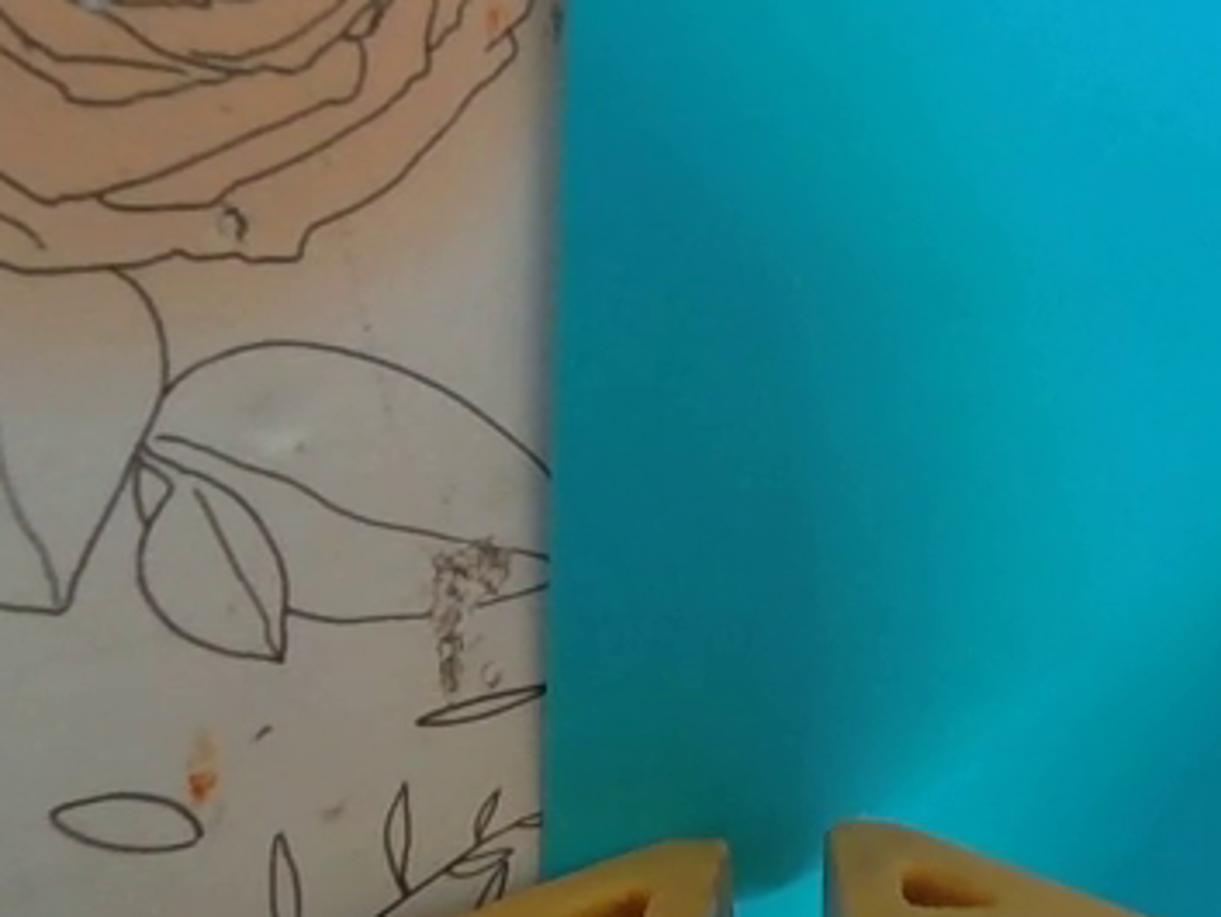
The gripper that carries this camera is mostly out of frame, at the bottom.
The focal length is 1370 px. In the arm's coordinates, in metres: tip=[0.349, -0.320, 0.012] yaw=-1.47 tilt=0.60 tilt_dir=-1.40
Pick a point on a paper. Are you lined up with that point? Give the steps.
Paper: at (987, 250)
Where the gripper would land, going straight down: (761, 882)
Error right in the picture ≈ 0.016 m
Error up in the picture ≈ 0.043 m
Picture right, in the arm's axes = (cos(yaw), sin(yaw)) = (cos(-1.47), sin(-1.47)) = (0.101, -0.995)
Picture up, in the arm's axes = (-sin(yaw), cos(yaw)) = (0.995, 0.101)
Move = error right * picture right + error up * picture up = 0.016 * (0.101, -0.995) + 0.043 * (0.995, 0.101) = (0.044, -0.012) m
New position = tip + move = (0.349, -0.320) + (0.044, -0.012) = (0.393, -0.332) m
Length of the move = sqrt(0.044^2 + (-0.012)^2) = 0.046 m
Lined up (within 0.02 m)? 0.046 >= 0.02, so no
